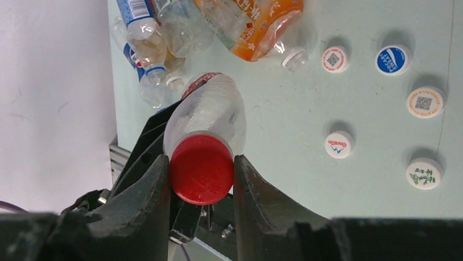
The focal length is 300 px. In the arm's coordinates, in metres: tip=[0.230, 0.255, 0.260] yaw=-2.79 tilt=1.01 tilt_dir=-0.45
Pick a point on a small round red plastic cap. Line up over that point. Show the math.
Small round red plastic cap: pixel (201, 164)
Going straight down, the gripper lands at: (386, 105)
Gap right in the picture ≈ 0.012 m (as if seen from straight overhead; perspective puts the point's pixel left of the landing spot)
Gap up in the picture ≈ 0.005 m (as if seen from straight overhead; perspective puts the point's pixel below the landing spot)
Picture right, in the arm's axes = (cos(yaw), sin(yaw)) = (cos(-2.79), sin(-2.79)) = (-0.939, -0.344)
Picture up, in the arm's axes = (-sin(yaw), cos(yaw)) = (0.344, -0.939)
Move = gap right × picture right + gap up × picture up = 0.012 × (-0.939, -0.344) + 0.005 × (0.344, -0.939) = (-0.010, -0.009) m
Goal = tip + move = (0.230, 0.255) + (-0.010, -0.009) = (0.220, 0.246) m
Distance to move = √((-0.010)² + (-0.009)²) = 0.013 m
Lined up already (within 0.02 m)? 0.013 < 0.02, so yes
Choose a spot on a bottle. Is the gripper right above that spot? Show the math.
Bottle: pixel (207, 126)
Going straight down, the gripper lands at: (386, 105)
Gap right in the picture ≈ -0.005 m
Gap up in the picture ≈ 0.016 m (as if seen from straight overhead; perspective puts the point's pixel below the landing spot)
Picture right, in the arm's axes = (cos(yaw), sin(yaw)) = (cos(-2.79), sin(-2.79)) = (-0.939, -0.344)
Picture up, in the arm's axes = (-sin(yaw), cos(yaw)) = (0.344, -0.939)
Move = gap right × picture right + gap up × picture up = -0.005 × (-0.939, -0.344) + 0.016 × (0.344, -0.939) = (0.010, -0.013) m
Goal = tip + move = (0.230, 0.255) + (0.010, -0.013) = (0.240, 0.242) m
Distance to move = √(0.010² + (-0.013)²) = 0.016 m
Lined up (within 0.02 m)? 0.016 < 0.02, so yes
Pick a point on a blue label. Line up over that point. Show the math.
Blue label: pixel (133, 2)
Going straight down, the gripper lands at: (386, 105)
Gap right in the picture ≈ -0.323 m
Gap up in the picture ≈ 0.132 m
Picture right, in the arm's axes = (cos(yaw), sin(yaw)) = (cos(-2.79), sin(-2.79)) = (-0.939, -0.344)
Picture up, in the arm's axes = (-sin(yaw), cos(yaw)) = (0.344, -0.939)
Move = gap right × picture right + gap up × picture up = -0.323 × (-0.939, -0.344) + 0.132 × (0.344, -0.939) = (0.349, -0.013) m
Goal = tip + move = (0.230, 0.255) + (0.349, -0.013) = (0.579, 0.242) m
Distance to move = √(0.349² + (-0.013)²) = 0.349 m
Lined up already (within 0.02 m)? 0.349 ≥ 0.02, so no
